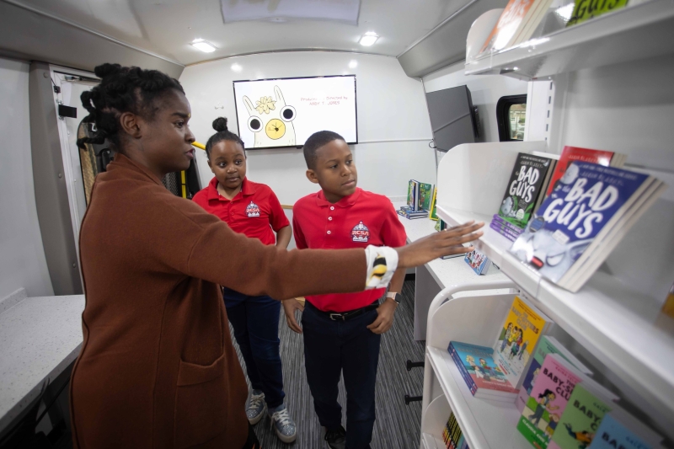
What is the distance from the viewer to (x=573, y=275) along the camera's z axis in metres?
0.53

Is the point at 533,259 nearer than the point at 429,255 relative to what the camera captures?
Yes

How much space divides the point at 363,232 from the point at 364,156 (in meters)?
2.59

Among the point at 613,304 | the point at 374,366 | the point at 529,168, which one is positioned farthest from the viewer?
the point at 374,366

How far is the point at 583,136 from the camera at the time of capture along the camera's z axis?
88cm

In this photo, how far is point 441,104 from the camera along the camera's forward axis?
2.74 metres

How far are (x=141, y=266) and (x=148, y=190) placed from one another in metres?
0.19

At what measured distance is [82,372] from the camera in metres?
0.85

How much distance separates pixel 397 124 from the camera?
372cm

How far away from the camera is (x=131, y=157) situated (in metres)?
0.88

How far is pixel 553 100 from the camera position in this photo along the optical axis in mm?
941

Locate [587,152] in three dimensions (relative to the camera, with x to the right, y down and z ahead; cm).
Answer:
(54, -15, 67)

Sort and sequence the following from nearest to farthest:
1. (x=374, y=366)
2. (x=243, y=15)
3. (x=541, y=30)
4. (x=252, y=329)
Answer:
(x=541, y=30), (x=374, y=366), (x=252, y=329), (x=243, y=15)

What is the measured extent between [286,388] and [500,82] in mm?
2578

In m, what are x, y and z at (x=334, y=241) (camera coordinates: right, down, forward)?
(-0.01, 0.07, 1.38)

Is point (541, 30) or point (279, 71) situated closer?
point (541, 30)

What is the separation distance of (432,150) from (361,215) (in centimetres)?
276

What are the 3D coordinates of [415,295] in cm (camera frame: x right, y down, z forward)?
(63, 56, 248)

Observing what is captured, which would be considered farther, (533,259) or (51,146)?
(51,146)

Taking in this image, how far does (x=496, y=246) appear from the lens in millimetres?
700

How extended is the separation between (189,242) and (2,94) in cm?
213

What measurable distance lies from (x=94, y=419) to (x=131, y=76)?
3.11 ft

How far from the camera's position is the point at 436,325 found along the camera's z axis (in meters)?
1.09
